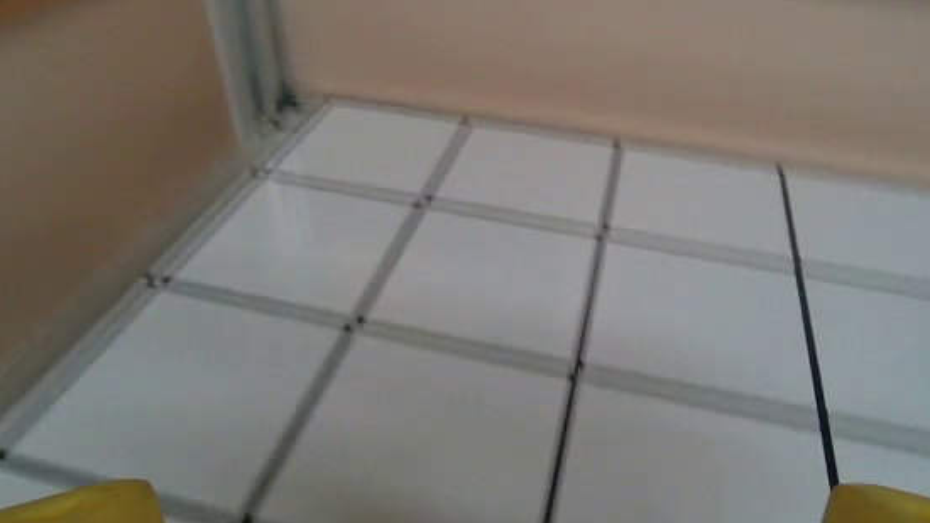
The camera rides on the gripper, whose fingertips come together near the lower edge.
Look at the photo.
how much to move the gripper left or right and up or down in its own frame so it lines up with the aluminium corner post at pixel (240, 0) 16.4 centimetres to the left / 3.8 centimetres up.
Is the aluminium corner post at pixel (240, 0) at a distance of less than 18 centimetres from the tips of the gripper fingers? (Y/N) N.
